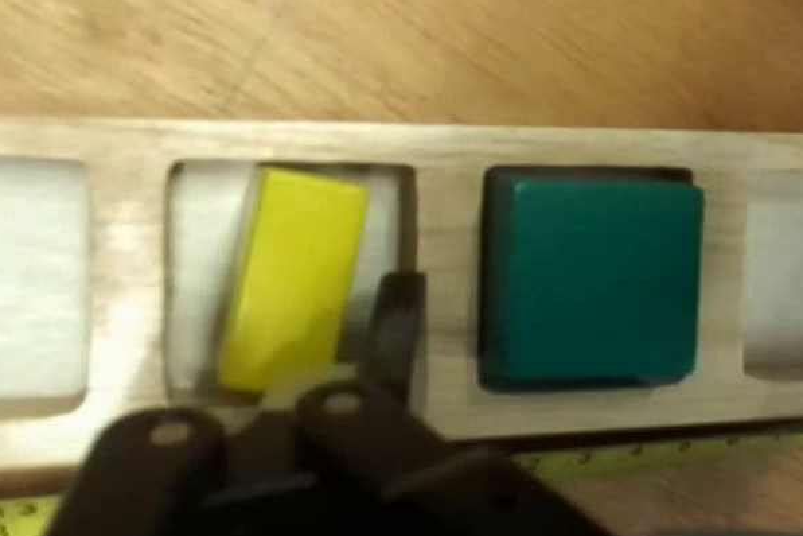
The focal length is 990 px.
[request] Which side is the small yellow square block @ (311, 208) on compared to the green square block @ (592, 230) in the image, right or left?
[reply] Left.
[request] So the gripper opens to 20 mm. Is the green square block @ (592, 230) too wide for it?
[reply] Yes.
